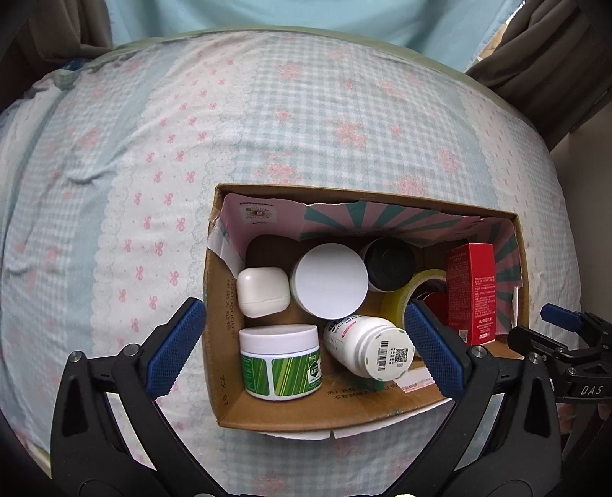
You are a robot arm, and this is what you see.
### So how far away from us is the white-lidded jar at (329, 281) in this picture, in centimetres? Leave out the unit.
20.9

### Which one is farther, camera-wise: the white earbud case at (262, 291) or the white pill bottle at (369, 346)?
white earbud case

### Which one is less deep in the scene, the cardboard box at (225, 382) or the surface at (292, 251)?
cardboard box at (225, 382)

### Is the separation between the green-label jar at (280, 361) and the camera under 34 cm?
yes

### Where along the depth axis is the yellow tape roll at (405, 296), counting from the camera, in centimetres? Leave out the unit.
22.1

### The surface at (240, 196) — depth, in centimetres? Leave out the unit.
16.7

